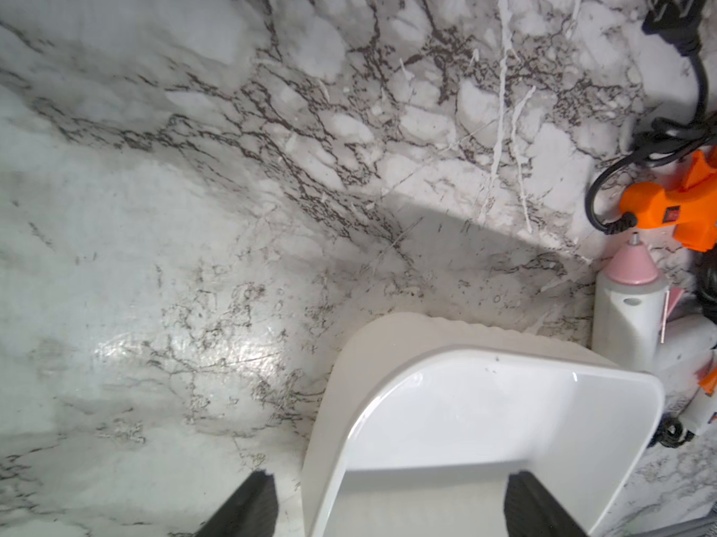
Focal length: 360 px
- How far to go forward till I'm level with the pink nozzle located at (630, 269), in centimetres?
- 16.0 cm forward.
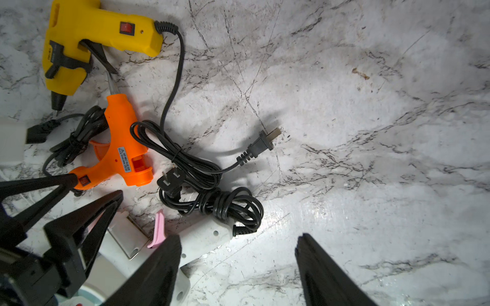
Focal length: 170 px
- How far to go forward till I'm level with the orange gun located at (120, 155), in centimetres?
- 10.8 cm forward.
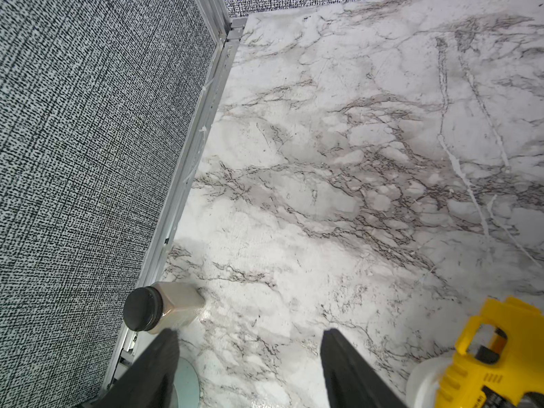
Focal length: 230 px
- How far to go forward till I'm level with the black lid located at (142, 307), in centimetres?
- 10.9 cm forward.
